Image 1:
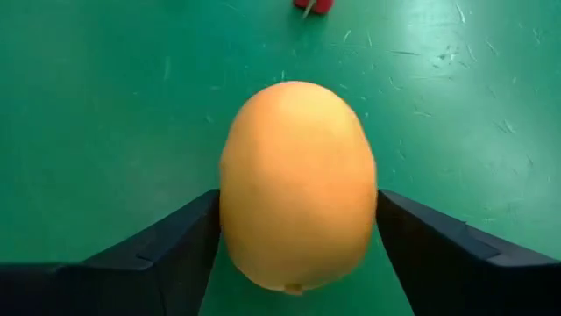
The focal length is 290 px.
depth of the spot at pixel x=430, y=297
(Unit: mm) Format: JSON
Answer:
{"estimate_mm": 77}
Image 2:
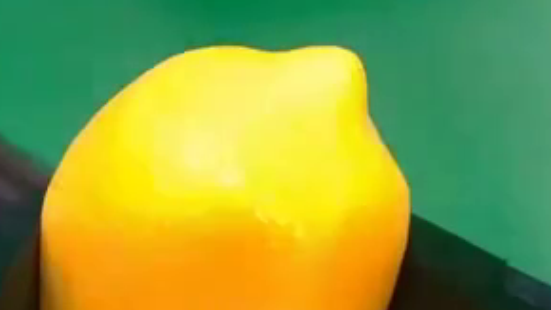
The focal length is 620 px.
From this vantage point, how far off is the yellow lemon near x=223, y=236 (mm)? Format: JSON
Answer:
{"estimate_mm": 73}
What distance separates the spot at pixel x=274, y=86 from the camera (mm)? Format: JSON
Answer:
{"estimate_mm": 79}
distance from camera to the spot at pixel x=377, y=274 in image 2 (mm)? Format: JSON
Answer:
{"estimate_mm": 83}
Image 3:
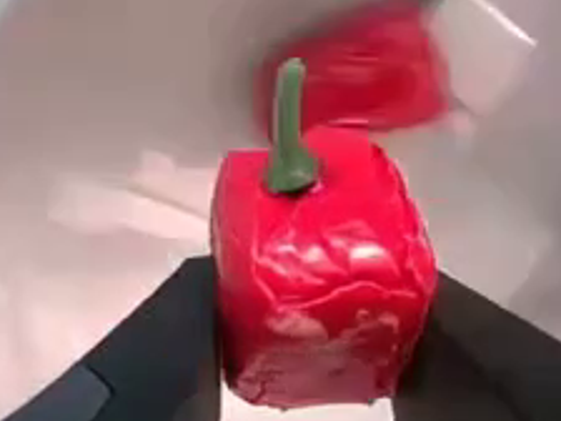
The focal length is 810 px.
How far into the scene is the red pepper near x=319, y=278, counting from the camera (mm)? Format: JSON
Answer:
{"estimate_mm": 83}
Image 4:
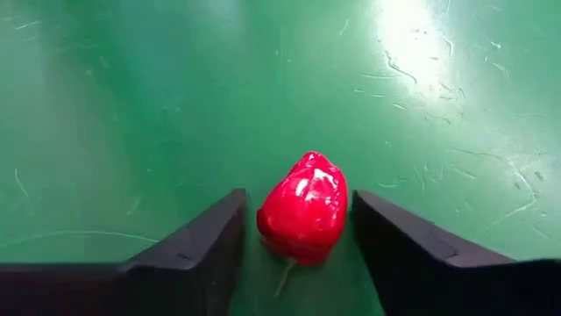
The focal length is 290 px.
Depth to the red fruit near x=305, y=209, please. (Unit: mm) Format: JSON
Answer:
{"estimate_mm": 83}
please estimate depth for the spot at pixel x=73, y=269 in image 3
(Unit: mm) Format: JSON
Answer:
{"estimate_mm": 174}
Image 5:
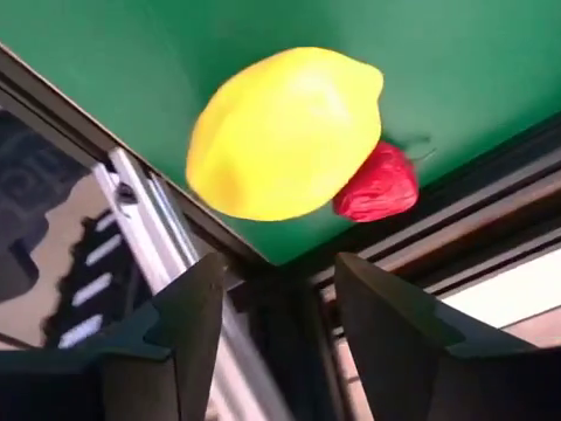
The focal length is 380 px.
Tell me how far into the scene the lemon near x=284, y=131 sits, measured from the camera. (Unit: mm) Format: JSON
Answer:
{"estimate_mm": 121}
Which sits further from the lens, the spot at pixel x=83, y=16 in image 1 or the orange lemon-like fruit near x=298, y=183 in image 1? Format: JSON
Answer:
{"estimate": "spot at pixel x=83, y=16 in image 1"}
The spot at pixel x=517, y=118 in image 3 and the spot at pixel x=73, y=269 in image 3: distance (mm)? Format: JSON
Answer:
{"estimate_mm": 105}
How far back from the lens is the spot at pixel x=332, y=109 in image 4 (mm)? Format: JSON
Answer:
{"estimate_mm": 126}
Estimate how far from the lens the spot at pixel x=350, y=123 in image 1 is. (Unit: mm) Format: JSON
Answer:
{"estimate_mm": 100}
